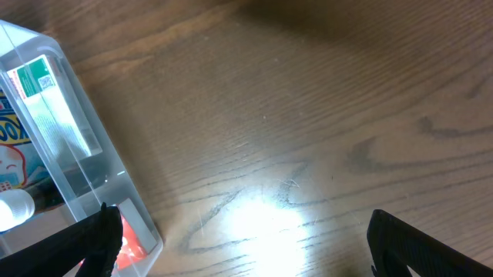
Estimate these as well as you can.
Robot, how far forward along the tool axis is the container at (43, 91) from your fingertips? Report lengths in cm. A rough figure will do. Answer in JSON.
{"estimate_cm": 19}
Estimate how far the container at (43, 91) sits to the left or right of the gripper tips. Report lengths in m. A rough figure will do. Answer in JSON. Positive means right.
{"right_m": -0.22}
